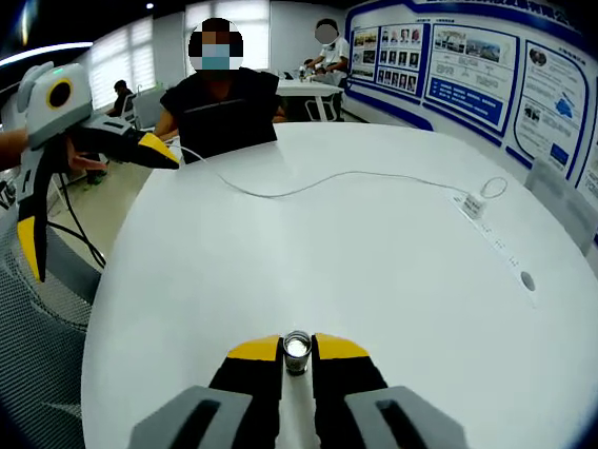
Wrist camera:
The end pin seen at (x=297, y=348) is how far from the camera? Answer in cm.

approximately 11.2 cm

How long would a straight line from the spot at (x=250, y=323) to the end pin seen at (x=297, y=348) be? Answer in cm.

approximately 8.0 cm

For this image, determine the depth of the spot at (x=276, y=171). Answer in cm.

approximately 39.0 cm

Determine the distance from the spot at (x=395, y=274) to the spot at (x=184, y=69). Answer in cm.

approximately 468.8 cm

